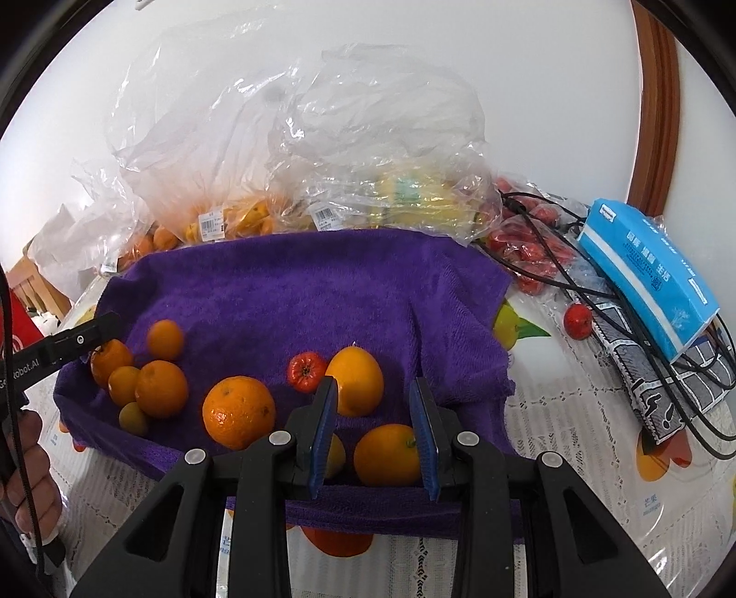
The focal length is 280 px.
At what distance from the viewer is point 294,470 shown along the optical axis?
67mm

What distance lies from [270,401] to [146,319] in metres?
0.20

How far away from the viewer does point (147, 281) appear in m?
0.24

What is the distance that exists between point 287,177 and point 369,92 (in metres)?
0.12

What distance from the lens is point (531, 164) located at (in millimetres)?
331

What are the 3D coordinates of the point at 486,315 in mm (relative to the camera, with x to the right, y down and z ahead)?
(82, 2, 194)

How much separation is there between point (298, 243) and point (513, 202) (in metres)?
0.22

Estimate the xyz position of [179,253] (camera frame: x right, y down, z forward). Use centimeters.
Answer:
(-21.2, -6.5, 25.1)

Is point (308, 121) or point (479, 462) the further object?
point (308, 121)

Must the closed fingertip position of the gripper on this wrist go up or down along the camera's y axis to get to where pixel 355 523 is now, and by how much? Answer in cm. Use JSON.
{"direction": "down", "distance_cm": 5.6}

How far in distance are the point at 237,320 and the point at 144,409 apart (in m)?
0.11

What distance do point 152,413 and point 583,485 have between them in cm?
21.8

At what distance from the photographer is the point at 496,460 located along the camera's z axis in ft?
0.21

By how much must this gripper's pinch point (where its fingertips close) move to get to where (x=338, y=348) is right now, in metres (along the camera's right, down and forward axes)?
(-0.025, -0.013, 0.058)

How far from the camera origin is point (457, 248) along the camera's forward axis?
0.713 ft

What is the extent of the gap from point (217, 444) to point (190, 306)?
151 mm

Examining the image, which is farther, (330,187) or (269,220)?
(269,220)

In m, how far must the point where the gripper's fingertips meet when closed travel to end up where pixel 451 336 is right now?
0.05

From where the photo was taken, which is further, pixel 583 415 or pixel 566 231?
pixel 566 231

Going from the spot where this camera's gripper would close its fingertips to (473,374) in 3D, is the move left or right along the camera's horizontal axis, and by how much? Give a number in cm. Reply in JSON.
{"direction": "right", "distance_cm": 4.4}

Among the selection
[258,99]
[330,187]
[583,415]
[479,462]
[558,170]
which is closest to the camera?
[479,462]

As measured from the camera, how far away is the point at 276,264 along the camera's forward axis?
25.2cm

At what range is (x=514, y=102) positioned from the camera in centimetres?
27.3

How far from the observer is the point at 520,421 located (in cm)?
14.4

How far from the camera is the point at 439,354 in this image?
15.1cm

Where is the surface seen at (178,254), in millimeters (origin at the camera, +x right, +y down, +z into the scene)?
(-214, -64, 251)

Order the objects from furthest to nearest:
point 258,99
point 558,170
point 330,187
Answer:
point 558,170
point 330,187
point 258,99
